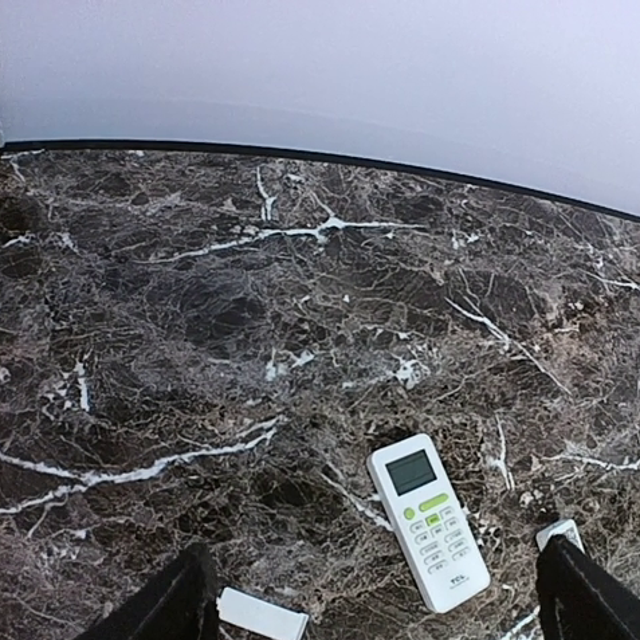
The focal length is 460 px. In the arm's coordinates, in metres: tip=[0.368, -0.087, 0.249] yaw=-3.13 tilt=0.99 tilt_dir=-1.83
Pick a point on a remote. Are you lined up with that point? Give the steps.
Remote: at (408, 472)
Where the gripper would land if lowered straight down: (252, 561)
Gap right in the image ≈ 0.113 m
Gap up in the image ≈ 0.070 m
Image right, in the arm's axes = (cos(yaw), sin(yaw)) = (cos(-3.13), sin(-3.13)) = (-1.000, -0.012)
Image up, in the arm's axes = (-sin(yaw), cos(yaw)) = (0.012, -1.000)
Move = gap right · image right + gap up · image up = 0.113 · (-1.000, -0.012) + 0.070 · (0.012, -1.000) = (-0.112, -0.071) m
Target = tip + move = (0.368, -0.087) + (-0.112, -0.071) = (0.256, -0.158) m
Length of the move = √((-0.112)² + (-0.071)²) = 0.133 m
Lined up (within 0.02 m)? 0.133 ≥ 0.02, so no
